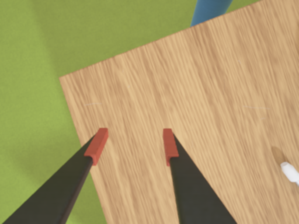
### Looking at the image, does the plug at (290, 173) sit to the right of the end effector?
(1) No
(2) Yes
(2) Yes

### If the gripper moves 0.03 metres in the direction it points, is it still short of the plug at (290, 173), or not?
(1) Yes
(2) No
(1) Yes

